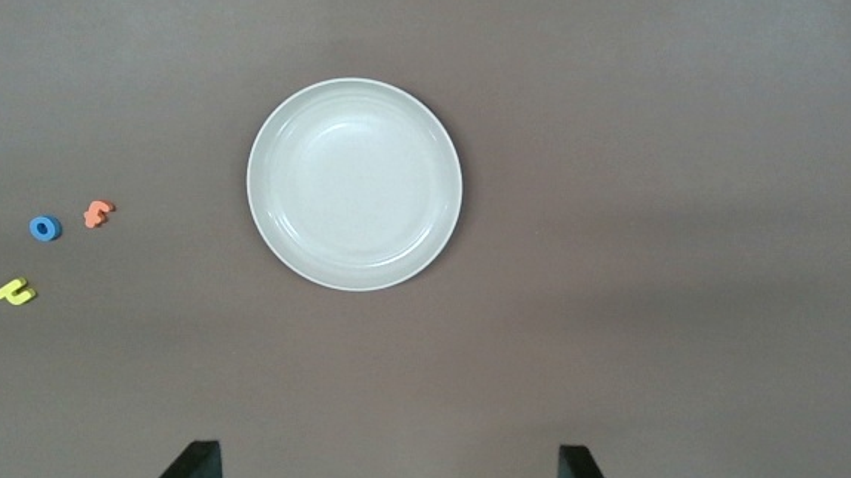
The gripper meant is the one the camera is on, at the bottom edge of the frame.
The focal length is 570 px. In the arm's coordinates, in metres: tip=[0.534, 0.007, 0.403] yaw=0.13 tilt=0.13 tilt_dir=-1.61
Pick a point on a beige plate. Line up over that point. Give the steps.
Beige plate: at (357, 182)
Spot straight below the gripper: (426, 211)
Offset right in the image ≈ -0.066 m
Offset up in the image ≈ 0.028 m
Image right, in the arm's axes = (cos(yaw), sin(yaw)) = (cos(0.13), sin(0.13)) = (0.992, 0.130)
Image up, in the arm's axes = (-sin(yaw), cos(yaw)) = (-0.130, 0.992)
Move = offset right × image right + offset up × image up = -0.066 × (0.992, 0.130) + 0.028 × (-0.130, 0.992) = (-0.069, 0.019) m
New position = tip + move = (0.534, 0.007) + (-0.069, 0.019) = (0.465, 0.026) m
Length of the move = √((-0.069)² + 0.019²) = 0.072 m
Lined up before moving (within 0.02 m)? 0.072 ≥ 0.02, so no
